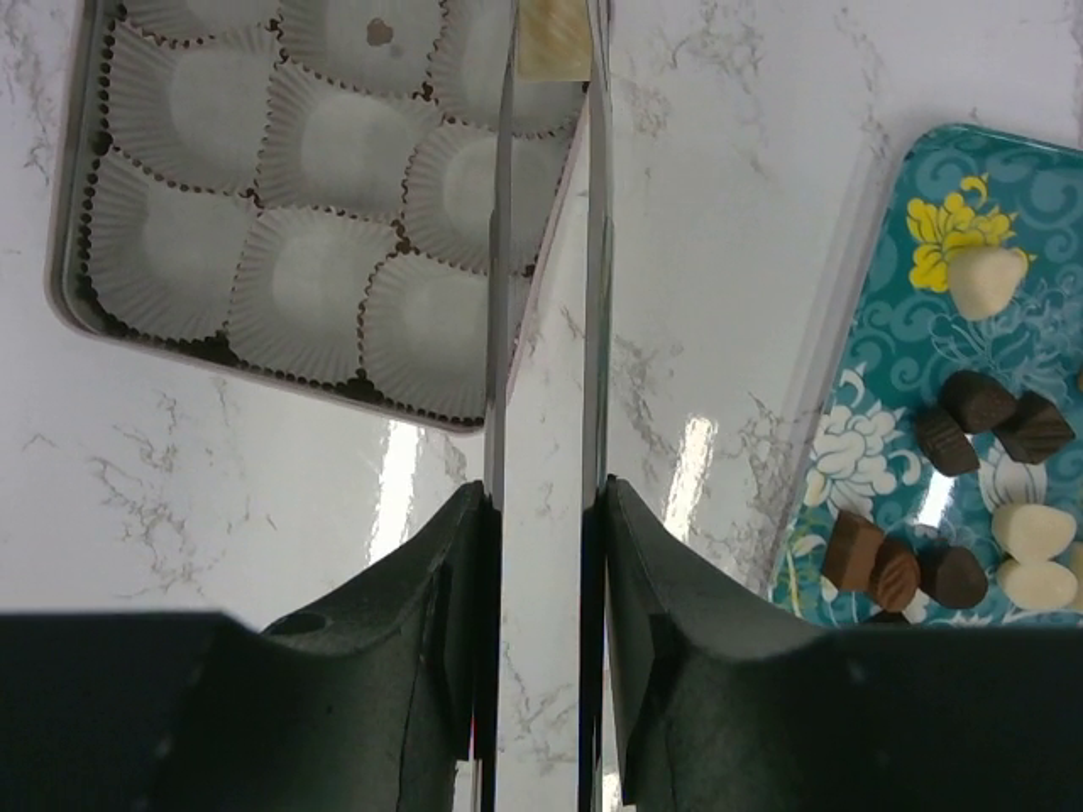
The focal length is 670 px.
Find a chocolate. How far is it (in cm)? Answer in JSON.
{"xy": [1036, 432], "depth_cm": 31.3}
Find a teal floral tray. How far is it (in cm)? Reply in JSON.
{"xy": [975, 186], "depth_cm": 30.3}
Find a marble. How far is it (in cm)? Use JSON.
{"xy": [178, 486], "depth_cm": 32.6}
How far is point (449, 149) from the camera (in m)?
0.267
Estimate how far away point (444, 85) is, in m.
0.260
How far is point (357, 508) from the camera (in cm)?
33.2
